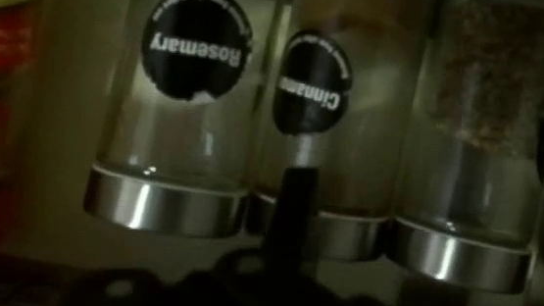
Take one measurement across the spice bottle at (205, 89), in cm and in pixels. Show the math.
Real span ≈ 3.9 cm
Opposite edges: (115, 68), (258, 102)
Apparent span = √((258 - 115)² + (102 - 68)²) = 147 px
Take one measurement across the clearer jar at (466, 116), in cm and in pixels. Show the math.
Real span ≈ 3.7 cm
Opposite edges: (416, 106), (538, 131)
Apparent span = √((538 - 416)² + (131 - 106)²) = 125 px
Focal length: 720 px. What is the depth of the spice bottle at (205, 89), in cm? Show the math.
Distance from the camera = focal length · real span / apparent span = 720 · 3.9 / 147 = 19.1 cm
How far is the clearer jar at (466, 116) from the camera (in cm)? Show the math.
Distance from the camera = focal length · real span / apparent span = 720 · 3.7 / 125 = 21.3 cm
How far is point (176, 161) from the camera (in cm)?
19.2
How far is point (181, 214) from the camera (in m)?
0.190
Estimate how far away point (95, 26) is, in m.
0.237
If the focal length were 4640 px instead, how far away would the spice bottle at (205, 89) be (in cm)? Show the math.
Distance from the camera = focal length · real span / apparent span = 4640 · 3.9 / 147 = 123.1 cm
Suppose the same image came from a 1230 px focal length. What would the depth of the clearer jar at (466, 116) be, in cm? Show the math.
Distance from the camera = focal length · real span / apparent span = 1230 · 3.7 / 125 = 36.4 cm
